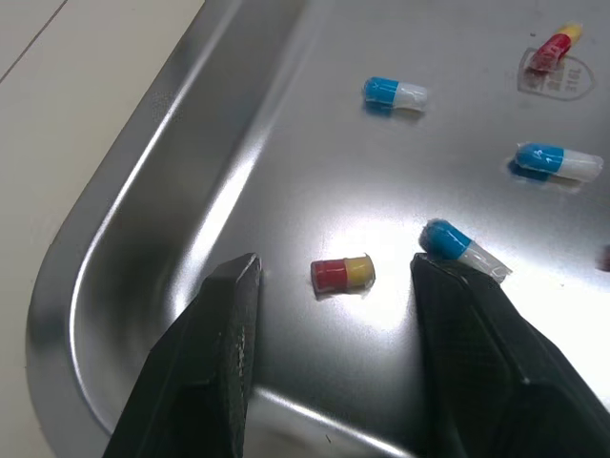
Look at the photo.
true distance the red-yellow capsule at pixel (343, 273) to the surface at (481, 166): 5.6 cm
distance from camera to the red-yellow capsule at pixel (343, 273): 9.9 cm
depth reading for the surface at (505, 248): 10.4 cm
